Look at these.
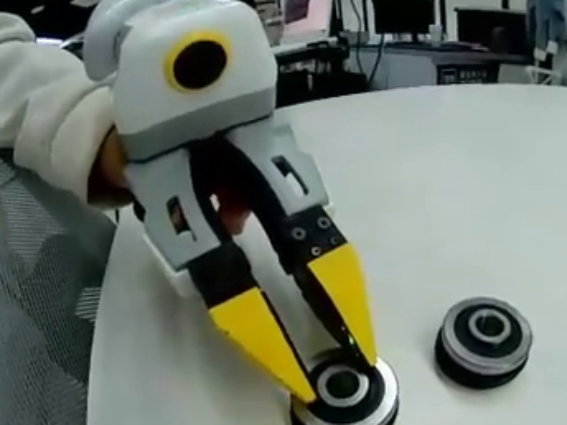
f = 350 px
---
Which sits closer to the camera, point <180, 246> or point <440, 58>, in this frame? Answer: point <180, 246>
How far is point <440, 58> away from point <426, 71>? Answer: 134 millimetres
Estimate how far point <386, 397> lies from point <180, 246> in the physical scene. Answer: 99 millimetres
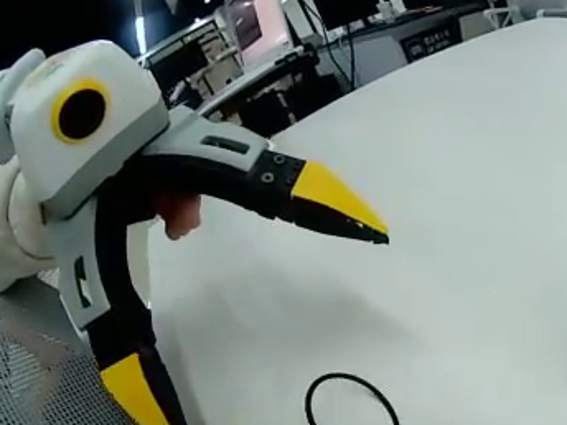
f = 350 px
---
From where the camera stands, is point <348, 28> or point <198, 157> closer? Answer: point <198, 157>
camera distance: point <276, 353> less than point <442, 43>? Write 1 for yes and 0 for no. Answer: 1
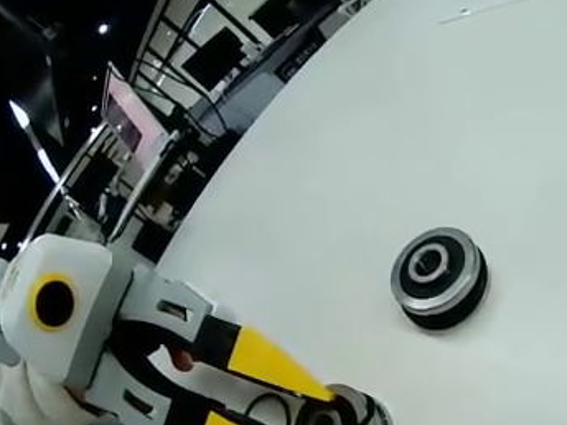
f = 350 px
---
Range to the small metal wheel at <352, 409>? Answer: 118 millimetres
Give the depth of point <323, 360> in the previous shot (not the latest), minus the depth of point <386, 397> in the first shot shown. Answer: 59 millimetres
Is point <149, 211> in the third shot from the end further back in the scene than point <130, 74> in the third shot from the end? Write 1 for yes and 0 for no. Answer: 1
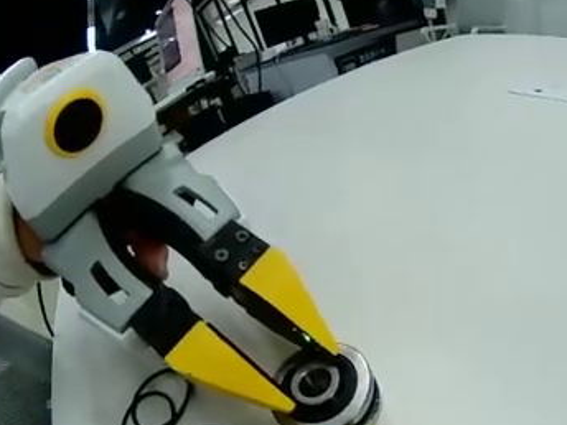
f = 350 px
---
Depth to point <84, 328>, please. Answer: 276 millimetres
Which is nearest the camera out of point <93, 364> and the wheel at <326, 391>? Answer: the wheel at <326, 391>
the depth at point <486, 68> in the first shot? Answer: 1866 millimetres
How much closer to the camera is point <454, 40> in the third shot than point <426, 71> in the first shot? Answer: 1617 millimetres
